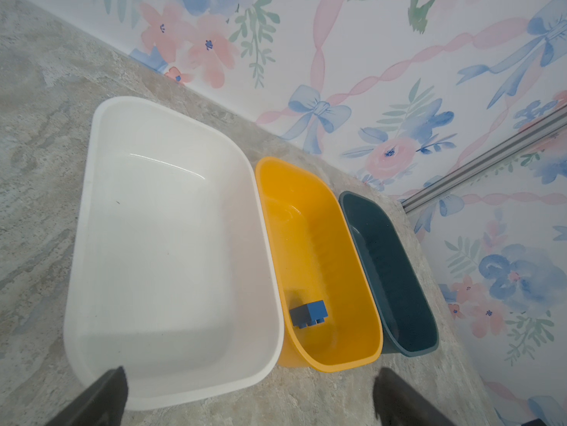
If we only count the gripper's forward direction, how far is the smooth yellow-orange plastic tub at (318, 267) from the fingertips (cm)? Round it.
27 centimetres
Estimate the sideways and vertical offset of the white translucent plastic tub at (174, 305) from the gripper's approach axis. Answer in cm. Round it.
left by 7 centimetres, then down by 8 centimetres
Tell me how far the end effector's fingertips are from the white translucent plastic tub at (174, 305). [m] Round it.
0.17 metres
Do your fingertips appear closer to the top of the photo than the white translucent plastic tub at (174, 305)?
no
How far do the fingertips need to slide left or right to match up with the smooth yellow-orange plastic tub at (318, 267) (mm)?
right by 110 millimetres
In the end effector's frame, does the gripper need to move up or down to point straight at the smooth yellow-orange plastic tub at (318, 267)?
down
